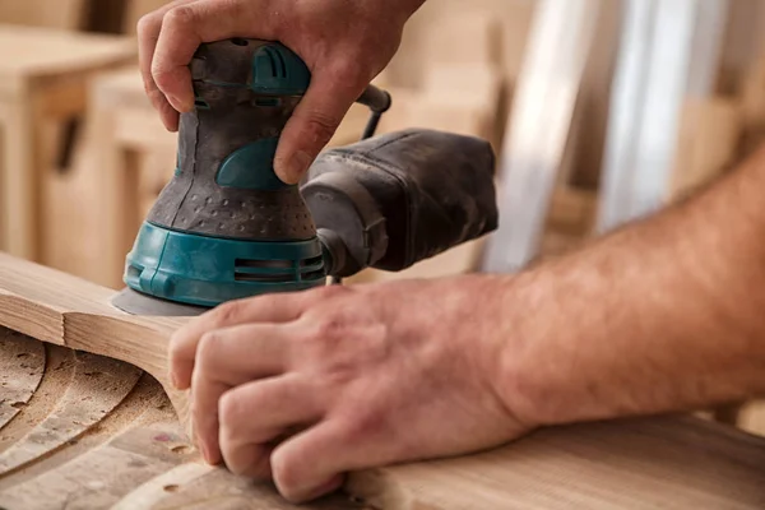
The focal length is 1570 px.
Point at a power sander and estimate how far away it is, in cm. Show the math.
Location: (304, 218)
Edges: (151, 211), (491, 172)
Apparent size = √((491 − 151)² + (211 − 172)²) = 342 px
Physical size ≈ 20.0 cm
Depth = focal length × physical size / apparent size = 1570 × 20.0 / 342 = 91.8 cm
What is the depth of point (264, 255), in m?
0.910
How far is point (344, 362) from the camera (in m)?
0.784
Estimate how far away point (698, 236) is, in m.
0.742
